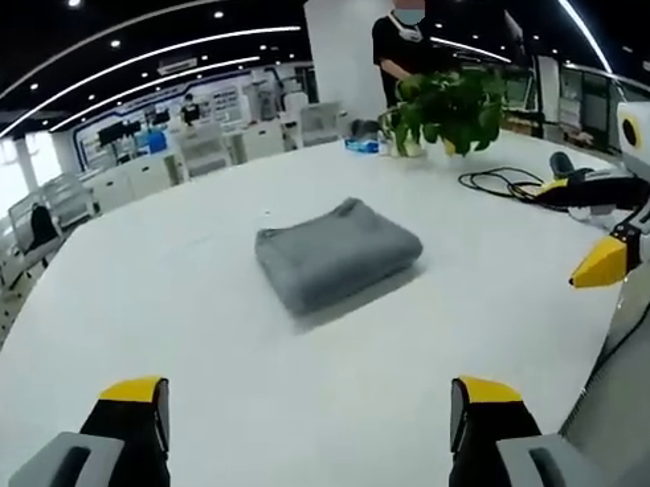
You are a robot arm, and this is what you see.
<question>How far are pixel (265, 123) and pixel (209, 125) from each other? Measure in inches. Roughly is fine. Just the number.</question>
<answer>22</answer>
<question>Need the farther of pixel (209, 125) and pixel (208, 283) from the camera.</question>
<answer>pixel (209, 125)</answer>
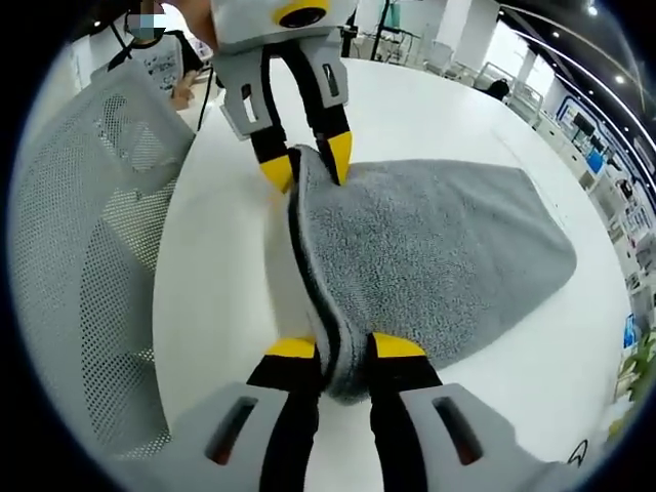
<question>How far are pixel (364, 147) and pixel (403, 391) from each other? Measure in inches. Roughly is fine. Just the number.</question>
<answer>9</answer>
<question>Need the farther of pixel (364, 147) and pixel (256, 299) from the camera.</question>
<answer>pixel (364, 147)</answer>
